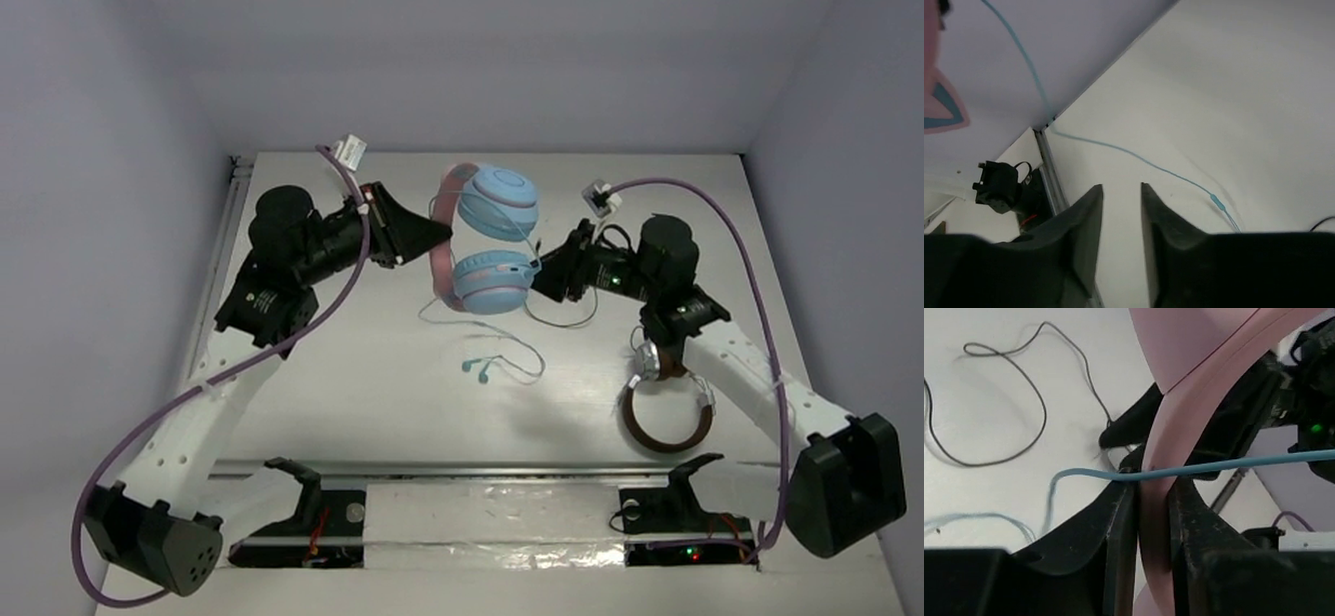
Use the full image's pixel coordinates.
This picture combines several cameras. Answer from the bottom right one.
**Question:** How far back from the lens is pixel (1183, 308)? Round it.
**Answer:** 0.11 metres

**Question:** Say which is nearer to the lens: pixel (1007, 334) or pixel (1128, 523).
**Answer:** pixel (1128, 523)

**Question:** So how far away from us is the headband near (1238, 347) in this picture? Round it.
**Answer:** 0.10 metres

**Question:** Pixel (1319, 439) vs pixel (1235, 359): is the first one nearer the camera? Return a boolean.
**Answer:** false

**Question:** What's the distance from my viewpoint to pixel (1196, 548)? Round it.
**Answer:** 0.08 metres

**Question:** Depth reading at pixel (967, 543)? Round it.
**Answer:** 0.47 metres

